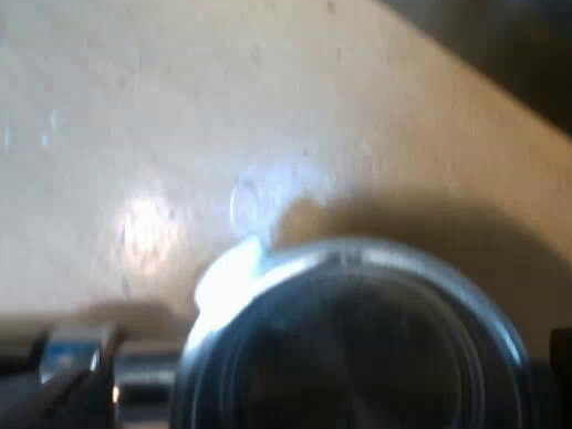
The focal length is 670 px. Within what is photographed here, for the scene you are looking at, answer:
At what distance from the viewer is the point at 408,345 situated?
115 millimetres

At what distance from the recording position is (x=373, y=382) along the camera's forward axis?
0.12 meters

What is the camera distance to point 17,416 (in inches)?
3.77

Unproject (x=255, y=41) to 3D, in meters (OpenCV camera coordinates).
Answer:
(-0.006, -0.036, 0.144)

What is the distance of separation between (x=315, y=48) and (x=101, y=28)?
46 millimetres

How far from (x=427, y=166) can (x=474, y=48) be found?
0.083ft

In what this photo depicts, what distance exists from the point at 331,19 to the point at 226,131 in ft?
0.10

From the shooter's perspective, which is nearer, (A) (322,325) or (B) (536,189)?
(A) (322,325)

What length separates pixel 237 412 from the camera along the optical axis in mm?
110

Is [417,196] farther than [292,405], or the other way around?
[417,196]

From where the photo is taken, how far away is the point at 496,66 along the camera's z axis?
13.7cm

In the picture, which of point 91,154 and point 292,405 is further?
point 91,154

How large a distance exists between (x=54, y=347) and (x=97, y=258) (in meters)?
0.02

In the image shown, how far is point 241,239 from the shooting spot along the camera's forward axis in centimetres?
14.9

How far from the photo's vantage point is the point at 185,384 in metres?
0.10

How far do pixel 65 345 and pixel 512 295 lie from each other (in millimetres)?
94

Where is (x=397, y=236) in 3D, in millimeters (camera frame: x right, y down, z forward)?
(24, 5, 145)

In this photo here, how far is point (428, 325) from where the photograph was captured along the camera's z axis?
0.372 feet

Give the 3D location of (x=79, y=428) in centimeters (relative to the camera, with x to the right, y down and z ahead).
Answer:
(-3.1, 3.2, 10.2)

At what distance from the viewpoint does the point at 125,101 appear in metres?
0.15
